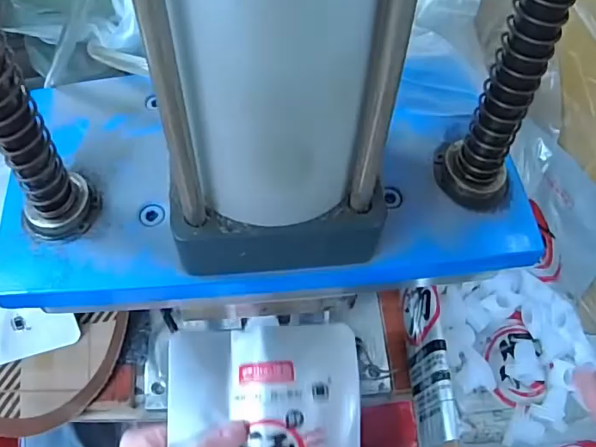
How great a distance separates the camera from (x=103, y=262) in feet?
0.643

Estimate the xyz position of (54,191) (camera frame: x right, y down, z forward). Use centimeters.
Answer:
(-9.4, -1.3, 18.9)

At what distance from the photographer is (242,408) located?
0.326 m

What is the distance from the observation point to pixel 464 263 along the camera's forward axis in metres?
0.206

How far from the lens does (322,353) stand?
0.340 metres

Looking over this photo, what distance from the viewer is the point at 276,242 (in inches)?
7.23

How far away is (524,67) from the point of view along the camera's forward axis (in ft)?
0.549

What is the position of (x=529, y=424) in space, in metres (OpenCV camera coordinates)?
(0.188, 0.152, 0.366)

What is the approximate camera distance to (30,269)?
0.632 feet

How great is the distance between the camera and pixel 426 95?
24.2 centimetres

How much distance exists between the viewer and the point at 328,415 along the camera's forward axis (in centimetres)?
32.8

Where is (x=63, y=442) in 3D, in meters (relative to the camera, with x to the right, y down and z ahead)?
(-0.222, 0.216, 0.445)
